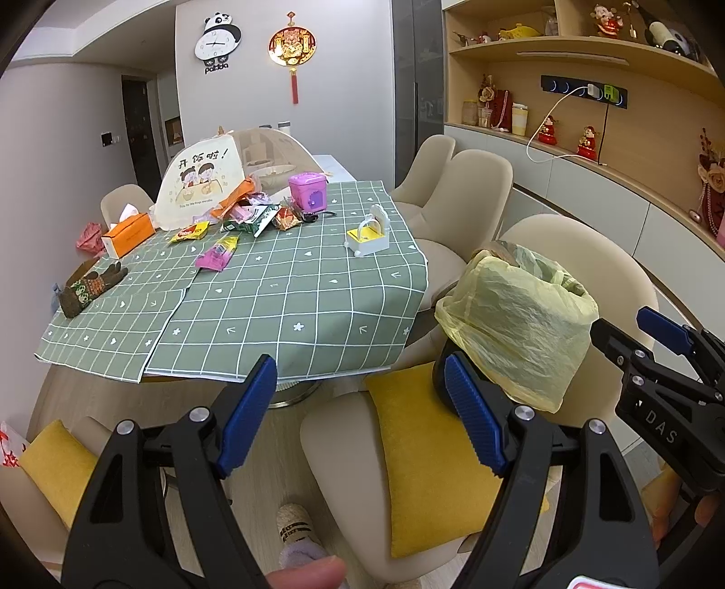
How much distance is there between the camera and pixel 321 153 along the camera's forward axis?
2151 millimetres

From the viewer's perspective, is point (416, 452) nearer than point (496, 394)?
No

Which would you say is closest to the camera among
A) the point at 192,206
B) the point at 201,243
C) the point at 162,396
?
the point at 201,243

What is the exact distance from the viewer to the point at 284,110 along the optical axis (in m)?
1.85

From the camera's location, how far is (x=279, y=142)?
35.15 inches

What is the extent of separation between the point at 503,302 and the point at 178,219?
842 mm

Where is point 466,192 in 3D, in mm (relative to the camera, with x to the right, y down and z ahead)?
(432, -391, 1021)

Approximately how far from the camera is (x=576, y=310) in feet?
0.91

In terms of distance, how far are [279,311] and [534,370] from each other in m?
0.35

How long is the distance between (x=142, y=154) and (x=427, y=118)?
3.82 meters

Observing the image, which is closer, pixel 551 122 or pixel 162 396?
pixel 551 122

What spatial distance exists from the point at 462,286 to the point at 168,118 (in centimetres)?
484.0

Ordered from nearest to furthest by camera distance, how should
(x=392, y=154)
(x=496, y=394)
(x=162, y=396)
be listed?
(x=496, y=394) → (x=162, y=396) → (x=392, y=154)

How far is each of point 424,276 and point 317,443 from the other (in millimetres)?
427

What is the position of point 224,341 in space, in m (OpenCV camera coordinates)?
(-0.184, 0.071, 0.342)

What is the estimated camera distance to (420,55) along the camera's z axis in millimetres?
1337

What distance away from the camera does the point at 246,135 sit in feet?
2.78

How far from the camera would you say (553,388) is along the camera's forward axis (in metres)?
0.28

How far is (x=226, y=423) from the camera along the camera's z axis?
75 mm

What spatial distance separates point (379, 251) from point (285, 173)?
1.764 feet

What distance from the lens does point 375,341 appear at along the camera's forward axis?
424mm

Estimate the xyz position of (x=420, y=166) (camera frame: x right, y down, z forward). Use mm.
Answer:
(354, -710, 1471)

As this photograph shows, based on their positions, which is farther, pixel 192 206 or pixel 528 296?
pixel 192 206
